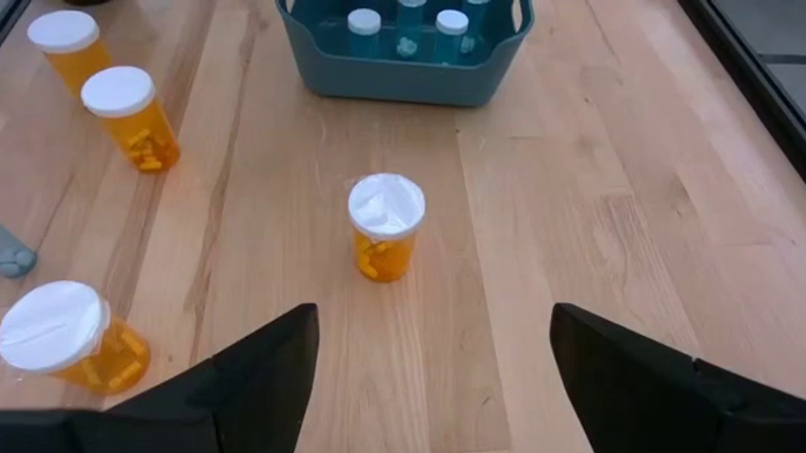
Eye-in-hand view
Please report the distance between the lens and the close white cap at (55, 322). In centimetres, please. Answer: 20.4
Looking at the gripper, is the close white cap at (55, 322) off to its left or its right? Answer: left
